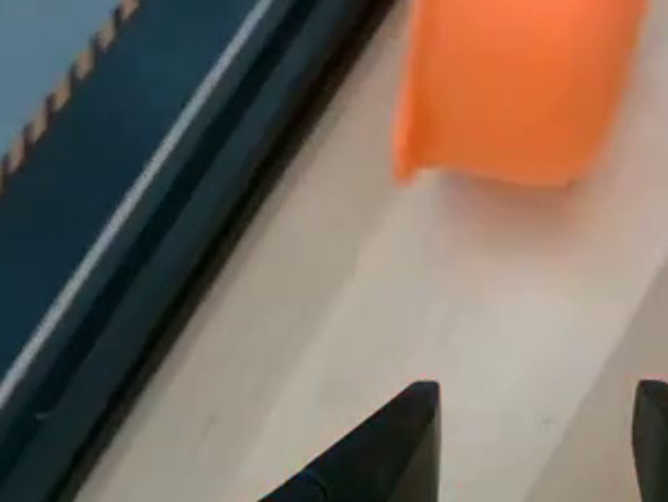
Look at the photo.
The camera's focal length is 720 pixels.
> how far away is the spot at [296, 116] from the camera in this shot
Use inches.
7.8 in
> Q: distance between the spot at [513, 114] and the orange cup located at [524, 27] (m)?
0.016 m
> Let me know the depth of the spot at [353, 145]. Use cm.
19.9 cm
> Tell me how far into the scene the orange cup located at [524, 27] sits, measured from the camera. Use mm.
130 mm
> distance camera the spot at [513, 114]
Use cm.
13.8 cm
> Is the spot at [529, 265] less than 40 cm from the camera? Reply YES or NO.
YES
